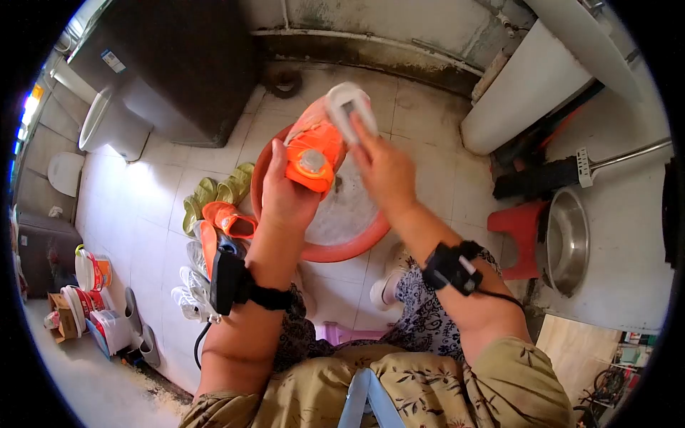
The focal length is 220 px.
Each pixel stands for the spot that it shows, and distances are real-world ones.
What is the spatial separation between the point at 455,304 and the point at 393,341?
211mm

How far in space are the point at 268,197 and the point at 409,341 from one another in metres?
0.352

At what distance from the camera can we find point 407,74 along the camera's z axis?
34.52 inches

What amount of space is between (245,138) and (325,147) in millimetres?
709

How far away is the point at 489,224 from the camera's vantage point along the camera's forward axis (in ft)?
2.680

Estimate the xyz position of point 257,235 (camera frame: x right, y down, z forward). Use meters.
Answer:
(-0.106, 0.027, 0.248)

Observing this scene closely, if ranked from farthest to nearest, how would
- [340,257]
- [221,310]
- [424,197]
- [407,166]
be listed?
[424,197]
[340,257]
[407,166]
[221,310]

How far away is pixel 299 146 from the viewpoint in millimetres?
274

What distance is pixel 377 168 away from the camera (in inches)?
11.02

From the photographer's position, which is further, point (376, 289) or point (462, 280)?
point (376, 289)

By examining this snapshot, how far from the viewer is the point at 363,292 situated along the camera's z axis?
2.479 feet

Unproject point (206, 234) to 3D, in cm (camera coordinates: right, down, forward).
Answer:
(-50.9, 7.5, 68.2)

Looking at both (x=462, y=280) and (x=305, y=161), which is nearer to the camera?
(x=462, y=280)

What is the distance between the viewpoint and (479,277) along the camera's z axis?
206 millimetres

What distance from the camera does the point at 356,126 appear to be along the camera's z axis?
287 millimetres

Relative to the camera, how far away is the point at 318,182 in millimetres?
265

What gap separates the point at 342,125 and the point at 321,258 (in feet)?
1.435

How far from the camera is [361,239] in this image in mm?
696

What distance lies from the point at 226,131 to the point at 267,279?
83.8 centimetres

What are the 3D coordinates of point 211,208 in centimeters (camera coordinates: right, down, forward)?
(-47.5, -1.8, 67.3)

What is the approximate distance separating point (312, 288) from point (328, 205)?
301 millimetres

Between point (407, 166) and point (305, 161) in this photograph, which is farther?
point (407, 166)

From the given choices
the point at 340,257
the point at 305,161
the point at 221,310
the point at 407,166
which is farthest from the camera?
the point at 340,257
